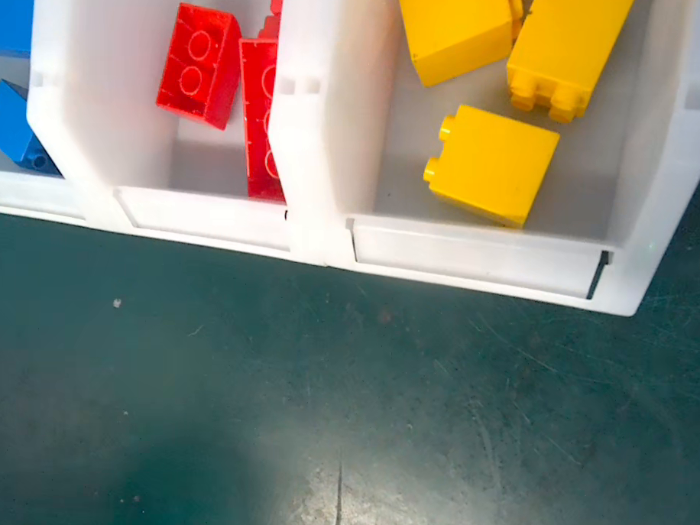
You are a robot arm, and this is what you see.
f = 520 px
To push the yellow lego located at (490, 168) off the nearer of the photo's left and right edges, which side of it do I poke, left or right? Left.
Moving your eyes downward from the top of the picture, which do you hit first: the small yellow brick located at (459, 18) or the yellow lego located at (490, 168)? The small yellow brick.
Which side border of the image, left or right, has less space between it and the small yellow brick located at (459, 18)? Right.
For someone standing behind the camera and looking the same way, is the small yellow brick located at (459, 18) to their right or left? Right.
